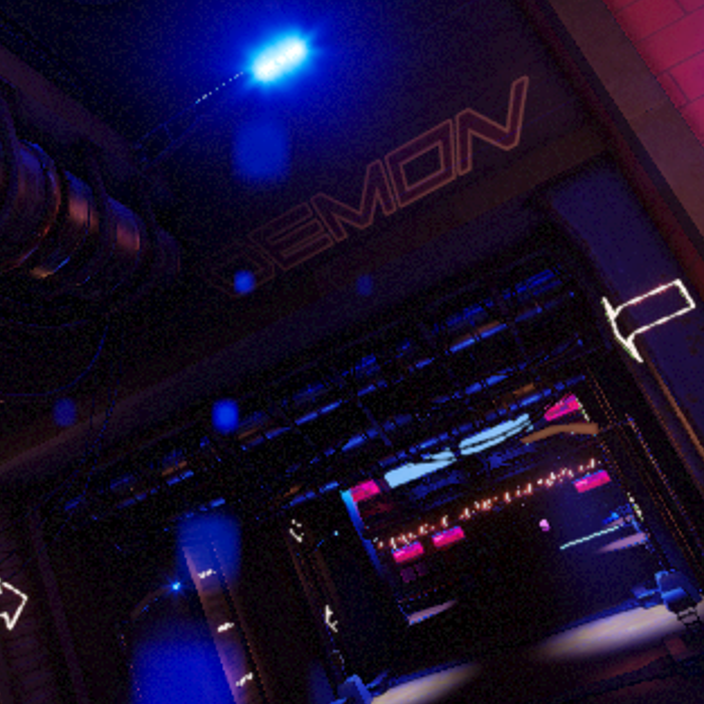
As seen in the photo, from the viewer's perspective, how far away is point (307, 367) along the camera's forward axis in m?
15.1

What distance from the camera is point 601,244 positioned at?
37.1ft

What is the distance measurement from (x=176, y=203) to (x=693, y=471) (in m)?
9.83

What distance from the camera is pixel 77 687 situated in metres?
14.8

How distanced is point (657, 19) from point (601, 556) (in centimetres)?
3725

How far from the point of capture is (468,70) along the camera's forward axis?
474 inches

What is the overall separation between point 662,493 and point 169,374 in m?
12.6

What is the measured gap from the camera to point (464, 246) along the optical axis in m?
12.7

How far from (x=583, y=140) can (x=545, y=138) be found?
21.5 inches

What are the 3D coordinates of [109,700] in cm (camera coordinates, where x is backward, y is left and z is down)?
(-1618, 573, 811)

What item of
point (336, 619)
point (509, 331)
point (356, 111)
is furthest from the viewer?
point (336, 619)

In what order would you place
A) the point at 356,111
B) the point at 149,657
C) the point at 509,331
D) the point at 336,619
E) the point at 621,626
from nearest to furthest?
1. the point at 356,111
2. the point at 509,331
3. the point at 149,657
4. the point at 621,626
5. the point at 336,619

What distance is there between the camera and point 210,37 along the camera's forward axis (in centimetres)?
1376

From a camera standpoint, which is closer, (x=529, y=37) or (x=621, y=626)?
(x=529, y=37)

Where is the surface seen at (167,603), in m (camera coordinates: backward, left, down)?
(-20.23, 5.42, 7.24)

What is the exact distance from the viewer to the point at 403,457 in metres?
25.3

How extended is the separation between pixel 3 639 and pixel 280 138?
37.1ft

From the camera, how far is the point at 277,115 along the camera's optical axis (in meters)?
12.9

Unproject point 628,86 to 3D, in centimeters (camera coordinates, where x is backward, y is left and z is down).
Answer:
(-925, -321, -320)

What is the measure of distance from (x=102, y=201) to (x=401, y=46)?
589 centimetres

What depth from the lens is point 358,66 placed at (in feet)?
41.5

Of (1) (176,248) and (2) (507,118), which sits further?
(1) (176,248)

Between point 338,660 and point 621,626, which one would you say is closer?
point 621,626
